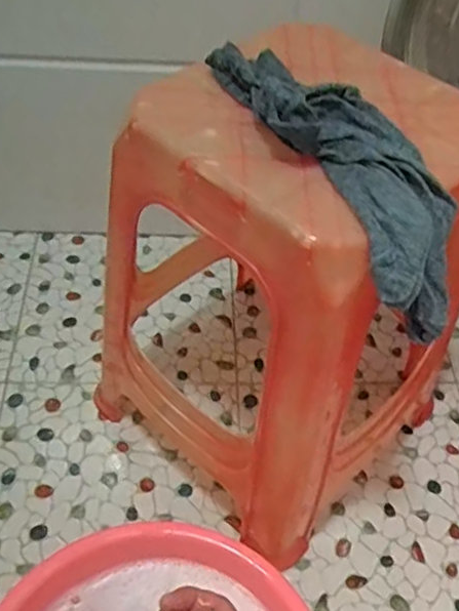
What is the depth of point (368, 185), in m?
0.455
